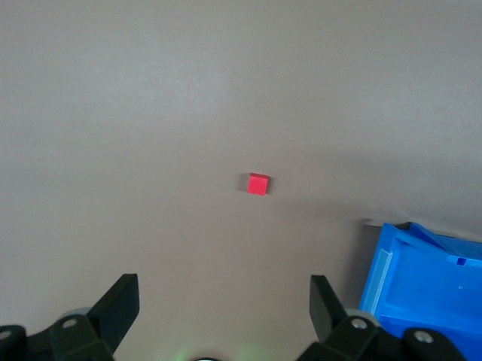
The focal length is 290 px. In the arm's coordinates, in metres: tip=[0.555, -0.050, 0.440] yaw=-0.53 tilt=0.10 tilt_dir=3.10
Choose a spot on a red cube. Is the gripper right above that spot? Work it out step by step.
Red cube: pixel (258, 180)
Where the gripper would land: (257, 186)
Error right in the image ≈ 0.003 m
Error up in the image ≈ 0.011 m
Image right, in the arm's axes = (cos(yaw), sin(yaw)) = (cos(-0.53), sin(-0.53)) = (0.863, -0.506)
Image up, in the arm's axes = (-sin(yaw), cos(yaw)) = (0.506, 0.863)
Move = error right × image right + error up × image up = 0.003 × (0.863, -0.506) + 0.011 × (0.506, 0.863) = (0.008, 0.008) m
Goal = tip + move = (0.555, -0.050) + (0.008, 0.008) = (0.563, -0.042) m
Length of the move = √(0.008² + 0.008²) = 0.011 m
Lined up (within 0.02 m)? 0.011 < 0.02, so yes
